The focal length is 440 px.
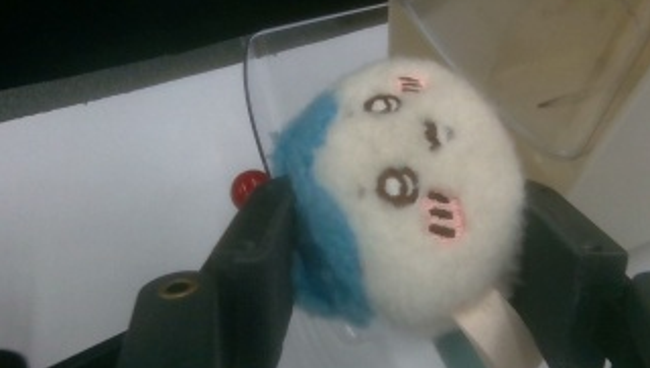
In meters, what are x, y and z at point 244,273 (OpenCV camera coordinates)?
(-0.012, 0.013, 0.066)

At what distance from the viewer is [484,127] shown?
3.07 inches

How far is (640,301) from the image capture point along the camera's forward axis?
0.058 m

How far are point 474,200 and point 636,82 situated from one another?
4.6cm

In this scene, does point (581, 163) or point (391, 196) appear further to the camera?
point (581, 163)

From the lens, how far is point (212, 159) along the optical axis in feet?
0.859

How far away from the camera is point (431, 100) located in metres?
0.081

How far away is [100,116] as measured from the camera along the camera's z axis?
28.9 centimetres

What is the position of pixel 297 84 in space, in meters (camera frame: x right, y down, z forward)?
(-0.017, -0.065, 0.291)

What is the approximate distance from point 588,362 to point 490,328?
0.051 ft

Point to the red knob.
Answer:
(248,186)

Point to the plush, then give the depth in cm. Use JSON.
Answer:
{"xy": [409, 218], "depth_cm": 7.1}

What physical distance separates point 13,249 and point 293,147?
218 mm

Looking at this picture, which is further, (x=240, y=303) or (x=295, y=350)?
(x=295, y=350)

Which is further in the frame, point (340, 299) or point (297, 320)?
point (297, 320)

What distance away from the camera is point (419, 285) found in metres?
0.070

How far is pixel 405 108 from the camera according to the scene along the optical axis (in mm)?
80

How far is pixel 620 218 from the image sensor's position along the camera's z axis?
14.6 centimetres
